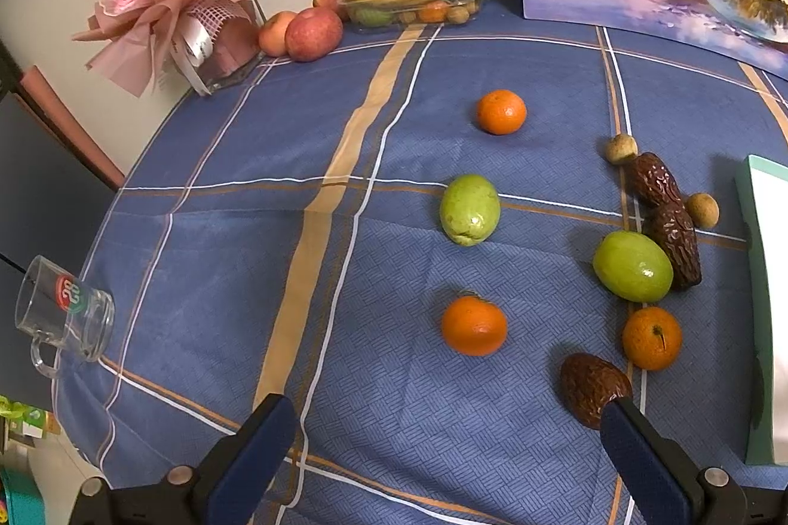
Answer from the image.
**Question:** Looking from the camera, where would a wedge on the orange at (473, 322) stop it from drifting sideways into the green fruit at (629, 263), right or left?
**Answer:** right

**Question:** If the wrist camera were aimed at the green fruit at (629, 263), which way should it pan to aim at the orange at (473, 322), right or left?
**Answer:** left

